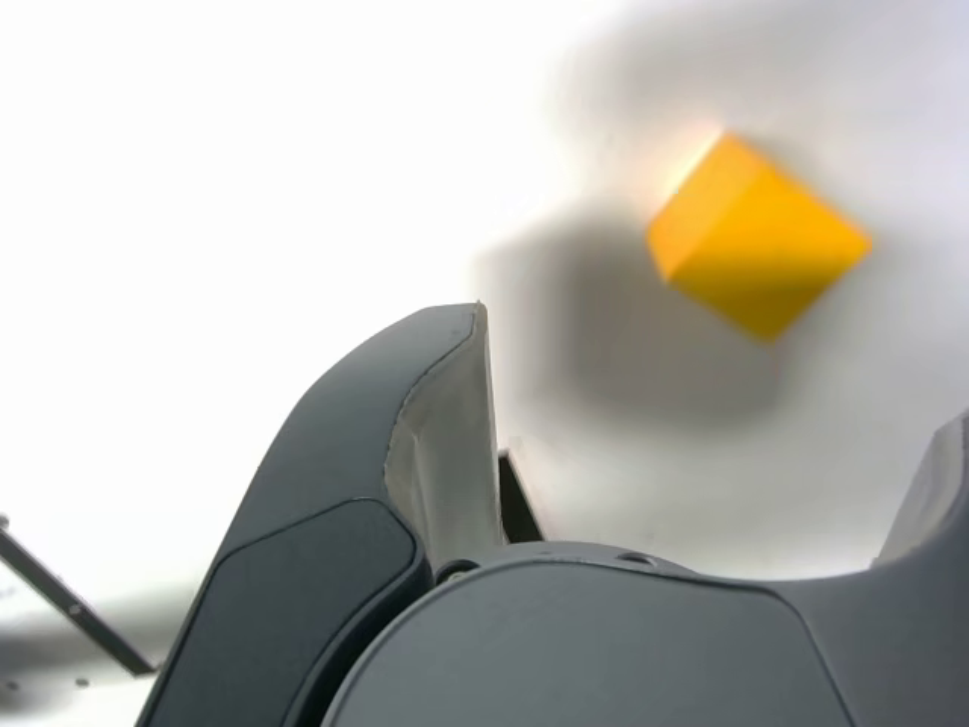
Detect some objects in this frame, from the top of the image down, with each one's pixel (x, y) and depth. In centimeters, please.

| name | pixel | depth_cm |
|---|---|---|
| orange cube | [741, 238] | 15.9 |
| black metal bar | [59, 595] | 33.2 |

